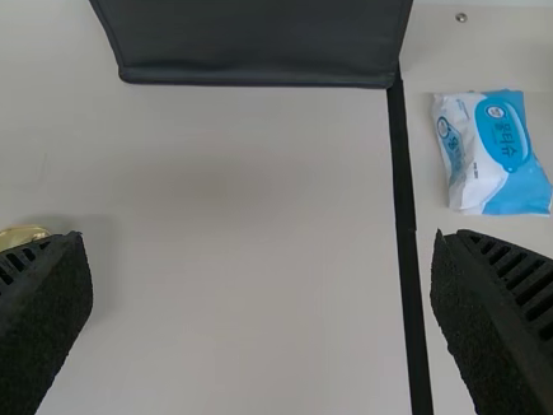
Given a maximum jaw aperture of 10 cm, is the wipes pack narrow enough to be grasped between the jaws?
Yes.
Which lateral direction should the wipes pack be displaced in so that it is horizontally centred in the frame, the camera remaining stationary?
Left.
